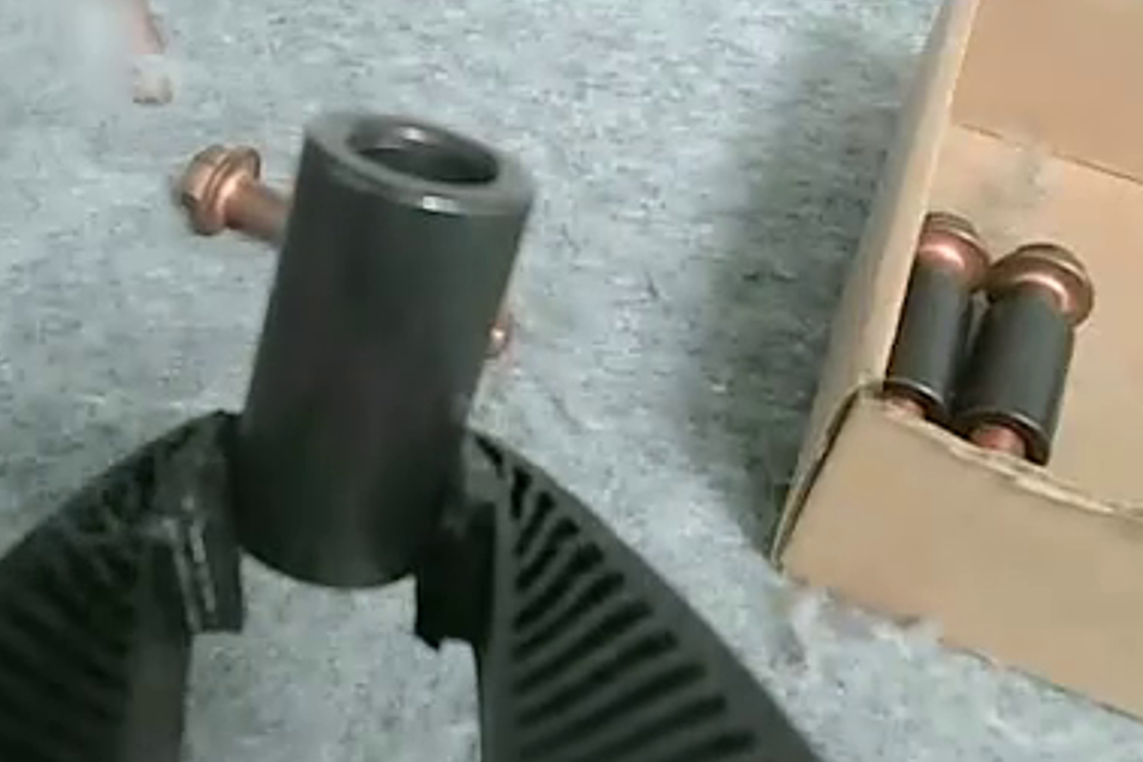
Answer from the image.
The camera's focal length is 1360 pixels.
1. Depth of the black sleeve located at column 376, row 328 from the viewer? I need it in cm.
10.4
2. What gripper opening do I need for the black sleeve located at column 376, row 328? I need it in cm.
1.8
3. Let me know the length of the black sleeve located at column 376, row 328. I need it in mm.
40
